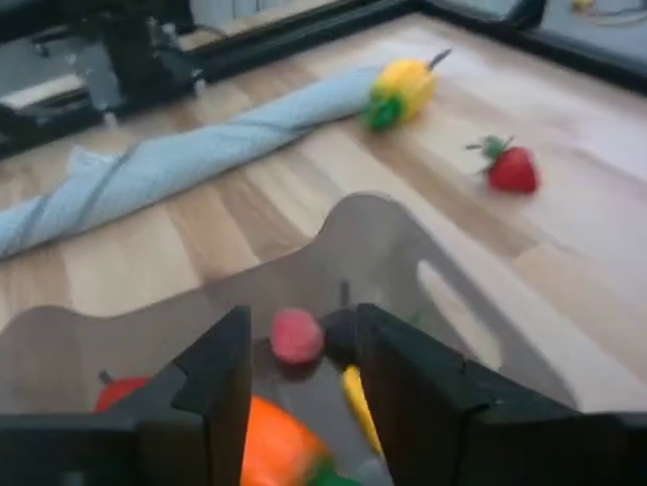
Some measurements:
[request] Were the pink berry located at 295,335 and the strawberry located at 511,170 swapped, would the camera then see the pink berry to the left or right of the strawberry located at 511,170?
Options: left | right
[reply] right
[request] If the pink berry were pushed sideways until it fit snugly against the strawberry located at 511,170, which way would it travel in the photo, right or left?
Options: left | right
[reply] right
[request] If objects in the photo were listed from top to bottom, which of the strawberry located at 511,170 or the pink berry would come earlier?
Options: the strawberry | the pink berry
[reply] the strawberry
